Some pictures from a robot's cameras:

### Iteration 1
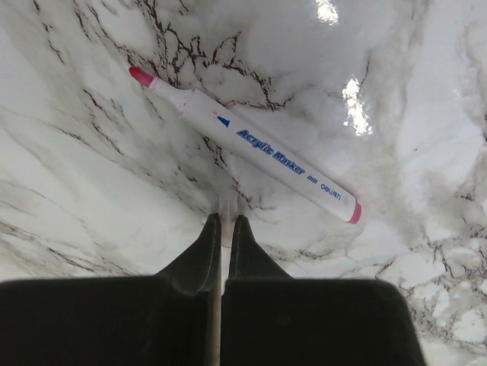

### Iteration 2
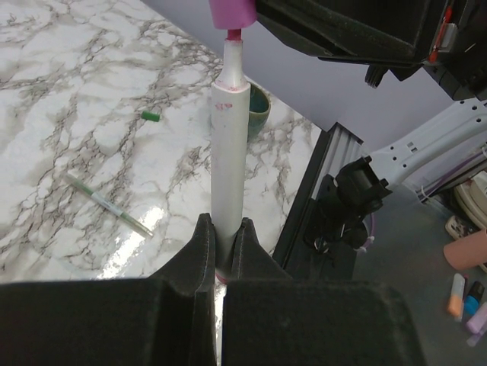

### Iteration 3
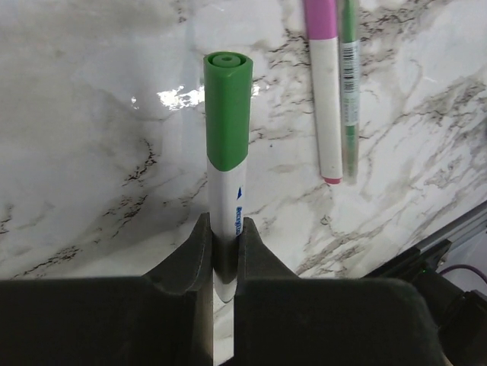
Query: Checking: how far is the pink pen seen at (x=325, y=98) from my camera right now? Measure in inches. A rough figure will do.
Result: 6
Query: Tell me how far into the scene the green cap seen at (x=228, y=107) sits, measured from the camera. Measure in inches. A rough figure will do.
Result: 3
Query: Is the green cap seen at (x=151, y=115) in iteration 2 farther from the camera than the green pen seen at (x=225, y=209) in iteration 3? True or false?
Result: true
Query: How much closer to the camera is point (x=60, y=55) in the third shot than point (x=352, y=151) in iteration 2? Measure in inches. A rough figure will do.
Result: 27
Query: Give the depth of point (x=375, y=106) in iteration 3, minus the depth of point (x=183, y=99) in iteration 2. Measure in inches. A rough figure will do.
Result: -16
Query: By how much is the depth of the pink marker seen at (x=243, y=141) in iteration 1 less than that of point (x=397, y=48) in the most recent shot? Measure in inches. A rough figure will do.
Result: 3
